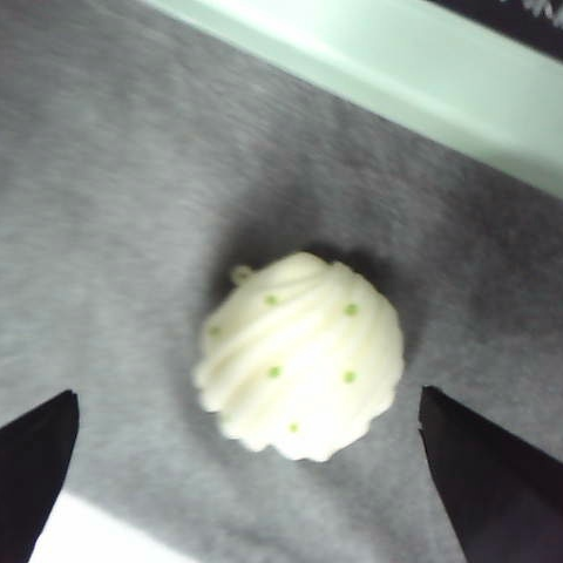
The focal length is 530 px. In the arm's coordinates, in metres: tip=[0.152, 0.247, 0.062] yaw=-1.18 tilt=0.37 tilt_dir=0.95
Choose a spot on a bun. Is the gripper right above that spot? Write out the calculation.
Bun: pixel (302, 353)
Where the gripper would land: (263, 390)
Offset right in the picture ≈ 0.010 m
Offset up in the picture ≈ 0.010 m
Picture right, in the arm's axes = (cos(yaw), sin(yaw)) = (cos(-1.18), sin(-1.18)) = (0.381, -0.925)
Picture up, in the arm's axes = (-sin(yaw), cos(yaw)) = (0.925, 0.381)
Move = offset right × picture right + offset up × picture up = 0.010 × (0.381, -0.925) + 0.010 × (0.925, 0.381) = (0.013, -0.005) m
Goal = tip + move = (0.152, 0.247) + (0.013, -0.005) = (0.165, 0.242) m
Distance to move = √(0.013² + (-0.005)²) = 0.014 m
Lined up (within 0.02 m)? 0.014 < 0.02, so yes
